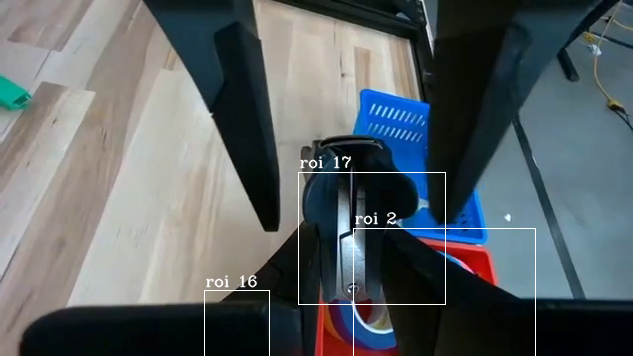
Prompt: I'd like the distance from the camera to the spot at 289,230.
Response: Maybe 29.1 centimeters.

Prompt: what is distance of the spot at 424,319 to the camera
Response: I'd estimate 6.6 centimeters.

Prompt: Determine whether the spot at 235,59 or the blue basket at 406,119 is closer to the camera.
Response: The spot at 235,59 is nearer.

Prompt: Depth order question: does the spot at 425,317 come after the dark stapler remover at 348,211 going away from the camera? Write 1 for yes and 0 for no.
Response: 0

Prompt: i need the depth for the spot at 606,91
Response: Its depth is about 259.0 centimeters.

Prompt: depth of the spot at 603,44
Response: It's 303.2 centimeters away.

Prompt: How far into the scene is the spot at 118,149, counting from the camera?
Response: Its depth is about 28.0 centimeters.

